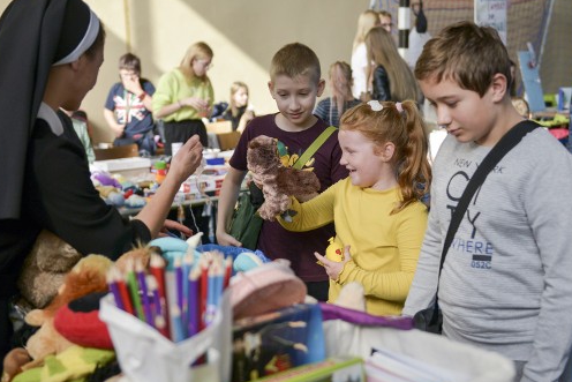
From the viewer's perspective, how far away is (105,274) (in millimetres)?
1394

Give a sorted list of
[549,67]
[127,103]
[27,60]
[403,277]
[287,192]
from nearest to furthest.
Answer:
[27,60] → [403,277] → [287,192] → [127,103] → [549,67]

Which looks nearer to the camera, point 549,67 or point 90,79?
point 90,79

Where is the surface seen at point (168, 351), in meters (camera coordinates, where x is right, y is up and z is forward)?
(-0.14, -0.20, 0.94)

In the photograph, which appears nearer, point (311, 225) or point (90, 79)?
point (90, 79)

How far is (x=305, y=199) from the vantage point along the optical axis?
2.47 metres

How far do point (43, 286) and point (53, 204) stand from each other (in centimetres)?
19

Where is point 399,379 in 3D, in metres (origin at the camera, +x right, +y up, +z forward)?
(0.16, -0.27, 1.10)

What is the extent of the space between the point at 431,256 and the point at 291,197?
700 millimetres

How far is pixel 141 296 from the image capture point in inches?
41.1

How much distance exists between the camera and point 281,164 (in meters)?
2.40

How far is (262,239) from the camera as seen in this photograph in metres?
2.89

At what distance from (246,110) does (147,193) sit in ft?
14.5

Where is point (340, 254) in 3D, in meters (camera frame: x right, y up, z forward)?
(0.16, -0.18, 2.24)

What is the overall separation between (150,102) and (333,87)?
96.7 inches

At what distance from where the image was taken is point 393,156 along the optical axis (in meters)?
2.19

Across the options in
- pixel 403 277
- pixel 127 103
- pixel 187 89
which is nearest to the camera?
pixel 403 277

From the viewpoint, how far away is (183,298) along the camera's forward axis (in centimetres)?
102

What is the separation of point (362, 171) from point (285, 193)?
0.99 ft

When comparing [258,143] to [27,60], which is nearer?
[27,60]

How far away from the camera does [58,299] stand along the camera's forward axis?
1.45 meters

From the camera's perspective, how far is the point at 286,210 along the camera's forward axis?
2.40 metres

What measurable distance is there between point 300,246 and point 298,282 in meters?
1.60
